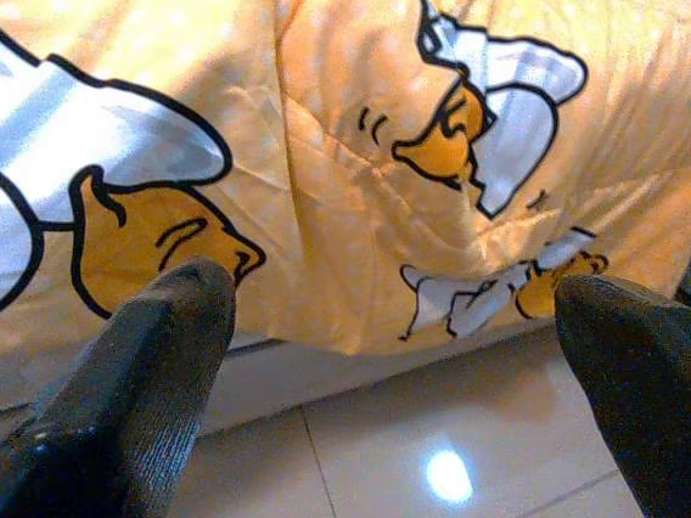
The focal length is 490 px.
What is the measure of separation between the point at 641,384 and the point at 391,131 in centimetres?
29.9

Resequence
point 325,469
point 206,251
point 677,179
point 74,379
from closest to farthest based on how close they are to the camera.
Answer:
point 74,379 → point 206,251 → point 677,179 → point 325,469

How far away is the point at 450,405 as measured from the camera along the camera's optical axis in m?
0.83

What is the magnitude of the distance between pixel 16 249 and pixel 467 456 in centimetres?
70.7

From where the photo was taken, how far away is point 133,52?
28.6 centimetres

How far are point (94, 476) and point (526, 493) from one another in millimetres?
842

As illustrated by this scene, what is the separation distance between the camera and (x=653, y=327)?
72mm

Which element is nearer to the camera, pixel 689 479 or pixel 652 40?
pixel 689 479

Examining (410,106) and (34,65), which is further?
(410,106)

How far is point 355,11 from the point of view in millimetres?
319

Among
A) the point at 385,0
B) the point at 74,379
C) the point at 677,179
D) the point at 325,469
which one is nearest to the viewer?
the point at 74,379

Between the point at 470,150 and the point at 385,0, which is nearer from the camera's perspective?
the point at 385,0

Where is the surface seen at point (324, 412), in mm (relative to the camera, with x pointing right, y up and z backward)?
(-33, -245, -802)

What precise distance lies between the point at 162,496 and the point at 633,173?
1.875ft

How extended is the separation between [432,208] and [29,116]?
0.893 ft

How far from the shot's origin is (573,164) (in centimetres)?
45.1

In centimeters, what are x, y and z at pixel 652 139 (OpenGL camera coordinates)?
(31.4, 12.2, -49.1)

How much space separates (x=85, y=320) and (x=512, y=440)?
701mm

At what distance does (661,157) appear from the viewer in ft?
1.70

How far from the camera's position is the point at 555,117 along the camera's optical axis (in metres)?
0.42

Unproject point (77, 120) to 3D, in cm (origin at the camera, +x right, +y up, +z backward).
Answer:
(-15.2, 7.8, -28.2)

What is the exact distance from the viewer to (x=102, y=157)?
29.3 centimetres

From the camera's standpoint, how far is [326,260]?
1.335 ft
